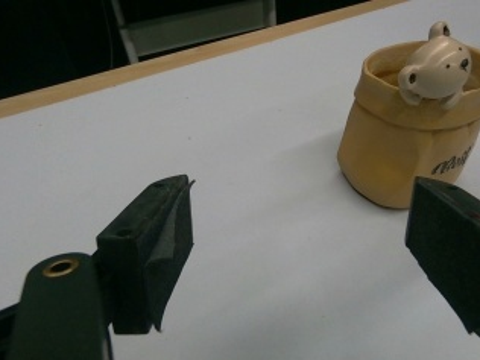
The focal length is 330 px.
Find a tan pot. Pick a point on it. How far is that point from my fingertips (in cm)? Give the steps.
Where the fingertips would meet: at (295, 204), depth ≈ 11.4 cm
Tan pot: at (407, 140), depth ≈ 17.6 cm
Ahead = object depth − fingertip depth = 17.6 − 11.4 = 6.2 cm
Right of the fingertips ≈ 6.5 cm
Down from the fingertips ≈ -3.0 cm
Distance = √(ahead² + right² + down²) = √(6.2² + 6.5² + (-3.0)²) = 9.5 cm
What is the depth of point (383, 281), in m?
0.175
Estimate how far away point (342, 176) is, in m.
0.235
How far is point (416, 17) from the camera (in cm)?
46.4
